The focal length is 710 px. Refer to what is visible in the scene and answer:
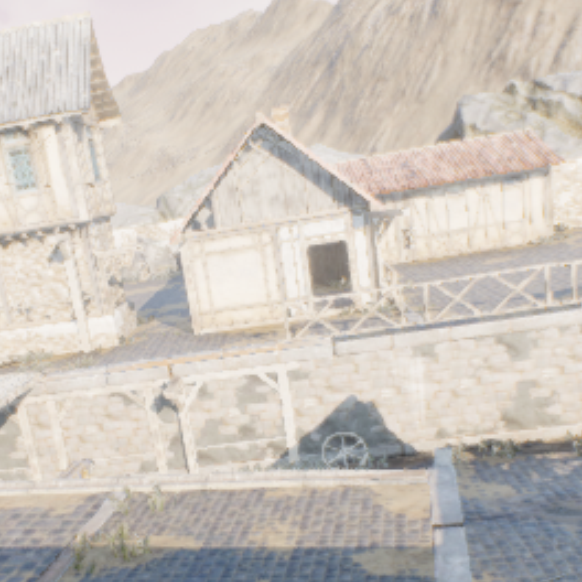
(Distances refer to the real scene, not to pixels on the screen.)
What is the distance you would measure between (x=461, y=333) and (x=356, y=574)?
1151 cm

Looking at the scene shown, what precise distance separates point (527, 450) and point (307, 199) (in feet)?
29.9

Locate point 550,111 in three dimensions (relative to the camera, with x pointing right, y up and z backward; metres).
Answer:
(12.97, 8.93, -39.96)

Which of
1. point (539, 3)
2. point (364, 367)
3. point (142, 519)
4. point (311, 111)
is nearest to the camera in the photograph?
point (142, 519)

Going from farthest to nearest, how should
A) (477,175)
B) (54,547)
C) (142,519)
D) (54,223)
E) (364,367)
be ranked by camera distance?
(477,175) > (54,223) > (364,367) > (142,519) > (54,547)

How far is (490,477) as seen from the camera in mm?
17016

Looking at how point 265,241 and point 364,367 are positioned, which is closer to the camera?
point 364,367

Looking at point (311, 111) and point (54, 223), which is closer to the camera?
point (54, 223)

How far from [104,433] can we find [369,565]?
40.9 feet

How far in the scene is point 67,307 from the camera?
21.8 metres

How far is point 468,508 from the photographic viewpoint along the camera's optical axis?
15.6 m

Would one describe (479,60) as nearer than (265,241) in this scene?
No

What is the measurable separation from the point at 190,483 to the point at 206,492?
287 mm

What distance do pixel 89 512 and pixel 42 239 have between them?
13.4m

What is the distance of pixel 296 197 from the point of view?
21.3 meters

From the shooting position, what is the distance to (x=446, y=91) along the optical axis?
220ft

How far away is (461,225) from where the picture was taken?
1216 inches

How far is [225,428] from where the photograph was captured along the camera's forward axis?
18.7m

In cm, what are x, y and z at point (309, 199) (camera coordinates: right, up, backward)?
(41, 255, -2128)

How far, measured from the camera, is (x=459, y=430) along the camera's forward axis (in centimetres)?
1885

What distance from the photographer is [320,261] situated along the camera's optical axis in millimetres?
27405

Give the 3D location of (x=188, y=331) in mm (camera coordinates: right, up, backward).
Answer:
(-3390, -1385, -22572)

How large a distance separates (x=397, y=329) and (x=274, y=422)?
402 centimetres
